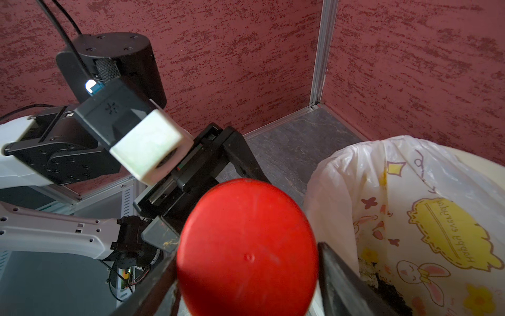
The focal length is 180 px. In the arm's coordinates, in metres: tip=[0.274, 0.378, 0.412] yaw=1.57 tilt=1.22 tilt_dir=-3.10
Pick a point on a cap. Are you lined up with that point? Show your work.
Cap: at (247, 254)
Where the gripper would land if it went straight down: (250, 255)
Error right in the picture ≈ 0.001 m
Error up in the picture ≈ -0.005 m
Picture right, in the arm's axes = (cos(yaw), sin(yaw)) = (cos(1.57), sin(1.57)) = (0.001, 1.000)
Picture up, in the arm's axes = (-sin(yaw), cos(yaw)) = (-1.000, 0.001)
Move = error right × picture right + error up × picture up = 0.001 × (0.001, 1.000) + (-0.005) × (-1.000, 0.001) = (0.005, 0.001) m
New position = tip + move = (0.274, 0.378) + (0.005, 0.001) = (0.279, 0.379) m
Distance to move = √(0.005² + 0.001²) = 0.005 m
Lined up (within 0.02 m)? 0.005 < 0.02, so yes
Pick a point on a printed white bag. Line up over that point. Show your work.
Printed white bag: at (410, 219)
Where the gripper would land if it went straight down: (250, 255)
Error right in the picture ≈ 0.210 m
Error up in the picture ≈ 0.084 m
Picture right, in the arm's axes = (cos(yaw), sin(yaw)) = (cos(1.57), sin(1.57)) = (0.001, 1.000)
Picture up, in the arm's axes = (-sin(yaw), cos(yaw)) = (-1.000, 0.001)
Move = error right × picture right + error up × picture up = 0.210 × (0.001, 1.000) + 0.084 × (-1.000, 0.001) = (-0.084, 0.210) m
New position = tip + move = (0.274, 0.378) + (-0.084, 0.210) = (0.190, 0.588) m
Distance to move = √((-0.084)² + 0.210²) = 0.226 m
Already lined up (within 0.02 m)? 0.226 ≥ 0.02, so no
